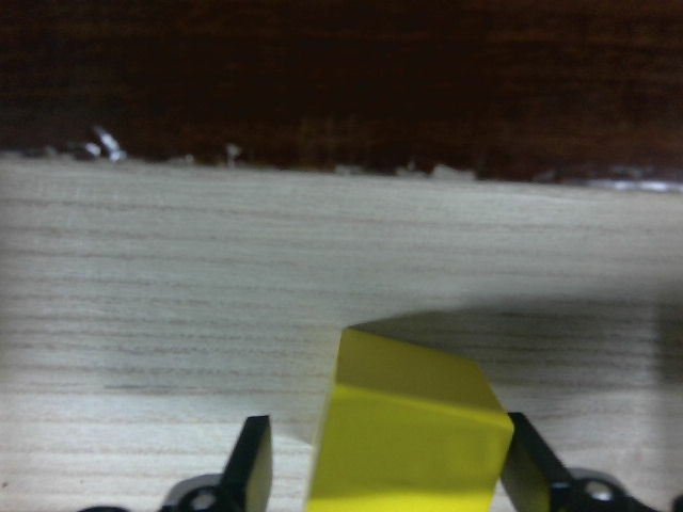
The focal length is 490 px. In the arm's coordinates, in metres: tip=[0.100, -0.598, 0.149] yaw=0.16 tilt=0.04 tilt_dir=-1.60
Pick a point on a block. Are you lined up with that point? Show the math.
Block: at (411, 431)
Where the gripper would land: (382, 434)
Offset right in the image ≈ 0.006 m
Offset up in the image ≈ 0.016 m
Image right, in the arm's axes = (cos(yaw), sin(yaw)) = (cos(0.16), sin(0.16)) = (0.987, 0.159)
Image up, in the arm's axes = (-sin(yaw), cos(yaw)) = (-0.159, 0.987)
Move = offset right × image right + offset up × image up = 0.006 × (0.987, 0.159) + 0.016 × (-0.159, 0.987) = (0.003, 0.017) m
Target = tip + move = (0.100, -0.598) + (0.003, 0.017) = (0.103, -0.581) m
Length of the move = √(0.003² + 0.017²) = 0.017 m
Lined up (within 0.02 m)? 0.017 < 0.02, so yes
